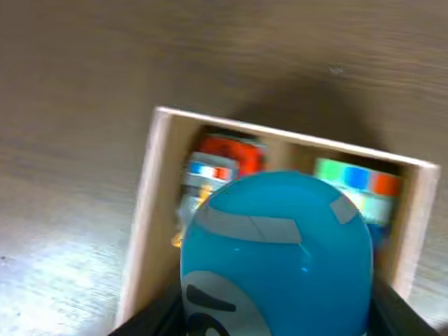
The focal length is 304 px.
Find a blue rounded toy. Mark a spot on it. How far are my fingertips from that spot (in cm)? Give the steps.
Where the fingertips would meet: at (266, 278), depth ≈ 9.5 cm
Blue rounded toy: at (278, 246), depth ≈ 6.8 cm
Ahead = object depth - fingertip depth = 6.8 - 9.5 = -2.7 cm
Right of the fingertips ≈ 0.3 cm
Down from the fingertips ≈ -1.7 cm
Straight-line distance = sqrt(ahead^2 + right^2 + down^2) = sqrt((-2.7)^2 + 0.3^2 + (-1.7)^2) = 3.2 cm
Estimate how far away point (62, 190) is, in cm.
35.5
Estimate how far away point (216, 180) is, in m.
0.239
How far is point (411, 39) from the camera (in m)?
0.278
